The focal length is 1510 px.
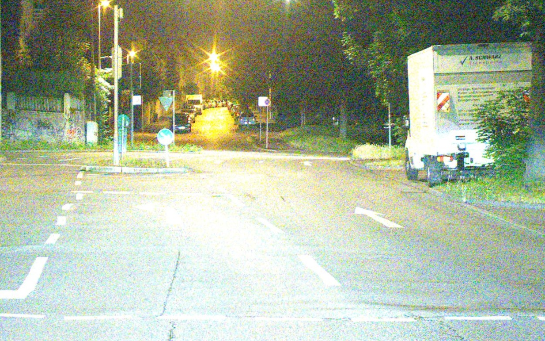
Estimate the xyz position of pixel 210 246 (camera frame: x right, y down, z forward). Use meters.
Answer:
(-0.72, 0.88, 17.72)

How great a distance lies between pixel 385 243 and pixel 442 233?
6.26ft

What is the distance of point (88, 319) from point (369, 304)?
243 cm

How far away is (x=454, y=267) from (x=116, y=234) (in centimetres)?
516

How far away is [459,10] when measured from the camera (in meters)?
42.5

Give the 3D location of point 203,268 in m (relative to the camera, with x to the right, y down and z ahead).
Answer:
(-0.71, 0.99, 15.45)

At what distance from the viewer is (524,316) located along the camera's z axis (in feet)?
38.7

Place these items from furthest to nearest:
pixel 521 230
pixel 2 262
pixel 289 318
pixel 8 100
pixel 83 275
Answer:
pixel 8 100 > pixel 521 230 > pixel 2 262 > pixel 83 275 > pixel 289 318

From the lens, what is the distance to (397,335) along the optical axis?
1091cm

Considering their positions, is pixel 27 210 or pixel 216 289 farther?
pixel 27 210

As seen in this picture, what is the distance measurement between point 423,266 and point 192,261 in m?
2.44

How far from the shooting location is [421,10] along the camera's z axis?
42500 millimetres

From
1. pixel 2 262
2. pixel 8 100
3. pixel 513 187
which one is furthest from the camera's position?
pixel 8 100

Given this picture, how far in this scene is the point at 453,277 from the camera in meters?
15.0

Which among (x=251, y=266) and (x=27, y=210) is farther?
(x=27, y=210)

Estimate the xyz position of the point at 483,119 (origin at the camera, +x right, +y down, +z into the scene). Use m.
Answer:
(4.40, -1.05, 31.62)

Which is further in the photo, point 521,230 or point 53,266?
point 521,230

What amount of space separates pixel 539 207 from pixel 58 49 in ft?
174

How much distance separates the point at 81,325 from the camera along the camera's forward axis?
1123 centimetres

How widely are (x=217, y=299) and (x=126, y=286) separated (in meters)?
1.25

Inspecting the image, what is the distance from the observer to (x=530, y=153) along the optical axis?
2921 cm

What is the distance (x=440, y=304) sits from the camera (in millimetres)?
12587

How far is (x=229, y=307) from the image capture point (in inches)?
485
